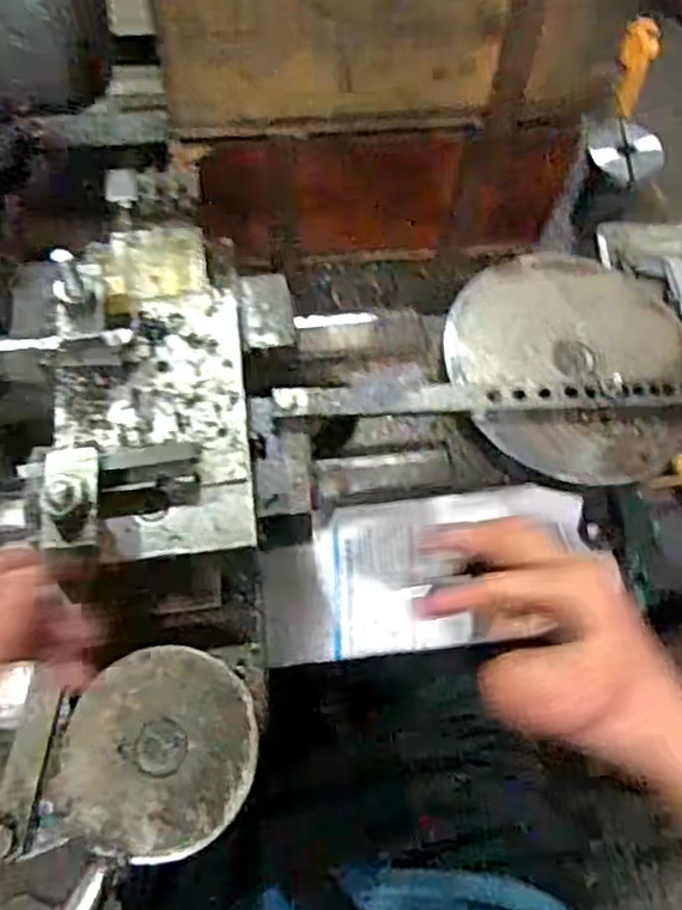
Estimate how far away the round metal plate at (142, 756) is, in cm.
39.8
